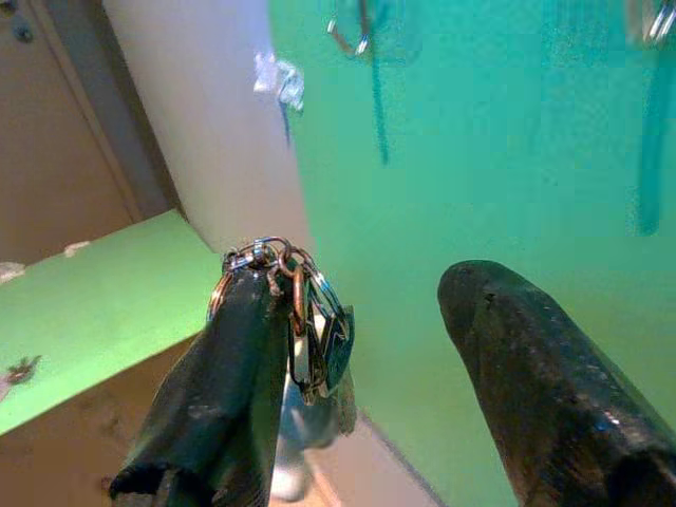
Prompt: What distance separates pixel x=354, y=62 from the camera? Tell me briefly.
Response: Depth: 197 millimeters.

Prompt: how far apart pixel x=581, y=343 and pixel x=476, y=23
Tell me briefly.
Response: About 112 millimeters, straight-line.

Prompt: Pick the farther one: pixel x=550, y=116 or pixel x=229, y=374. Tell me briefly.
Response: That would be pixel x=550, y=116.

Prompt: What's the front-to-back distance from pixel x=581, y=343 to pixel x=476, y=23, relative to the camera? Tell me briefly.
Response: Around 71 millimeters deeper.

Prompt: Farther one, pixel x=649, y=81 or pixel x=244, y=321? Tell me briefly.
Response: I think pixel x=649, y=81.

